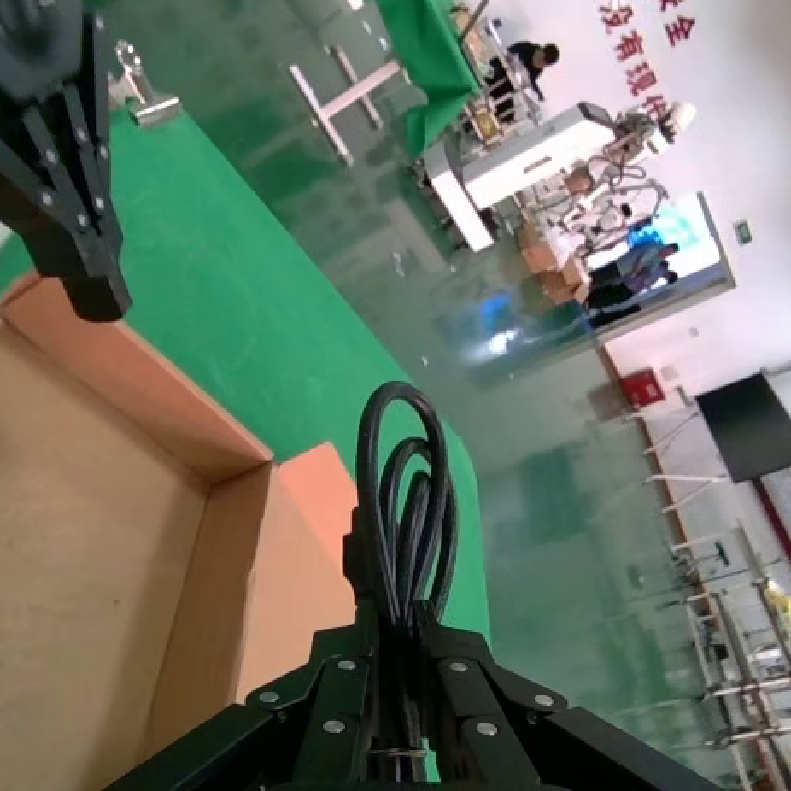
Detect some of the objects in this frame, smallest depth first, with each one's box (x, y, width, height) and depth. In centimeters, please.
brown cardboard box: [516, 222, 43, 53], 609.5 cm
brown cardboard box: [538, 270, 51, 34], 625.0 cm
red box: [620, 369, 45, 41], 658.4 cm

